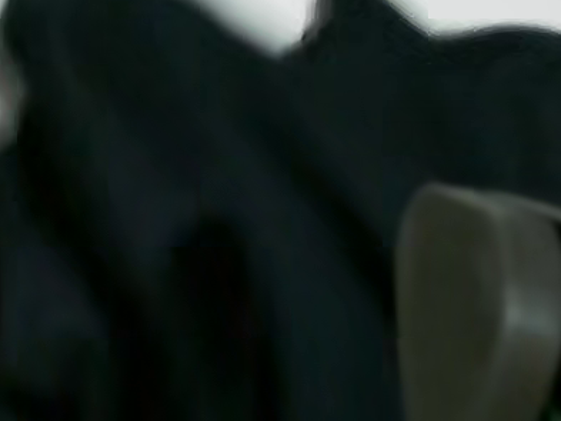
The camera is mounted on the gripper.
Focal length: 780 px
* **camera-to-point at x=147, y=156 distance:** 0.273 m
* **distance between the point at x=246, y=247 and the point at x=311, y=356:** 0.047 m
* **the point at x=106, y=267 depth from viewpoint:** 0.259 m
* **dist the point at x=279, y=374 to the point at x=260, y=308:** 0.025 m
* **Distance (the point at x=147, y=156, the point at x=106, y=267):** 0.042 m
